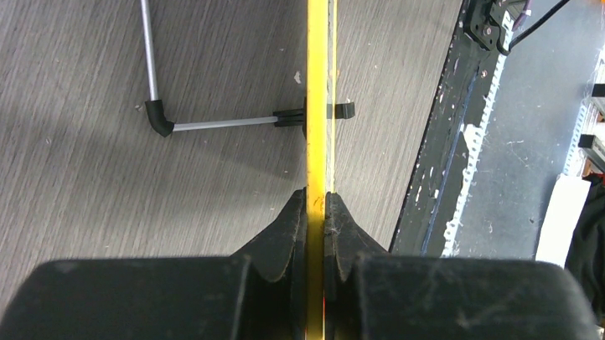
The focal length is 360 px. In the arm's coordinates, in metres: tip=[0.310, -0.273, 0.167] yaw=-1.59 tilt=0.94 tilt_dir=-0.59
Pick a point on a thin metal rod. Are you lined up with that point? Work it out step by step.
Thin metal rod: at (153, 96)
Where the gripper would land if lowered straight down: (195, 158)
Error right in the picture ≈ -0.029 m
Error up in the picture ≈ 0.044 m
Picture right, in the arm's axes = (cos(yaw), sin(yaw)) = (cos(-1.59), sin(-1.59)) = (-0.019, -1.000)
Picture up, in the arm's axes = (-sin(yaw), cos(yaw)) = (1.000, -0.019)
Move = error right * picture right + error up * picture up = -0.029 * (-0.019, -1.000) + 0.044 * (1.000, -0.019) = (0.045, 0.028) m
Goal = tip + move = (0.310, -0.273) + (0.045, 0.028) = (0.355, -0.245) m
Distance to move = sqrt(0.045^2 + 0.028^2) = 0.053 m
Lined up (within 0.02 m)? 0.053 >= 0.02, so no
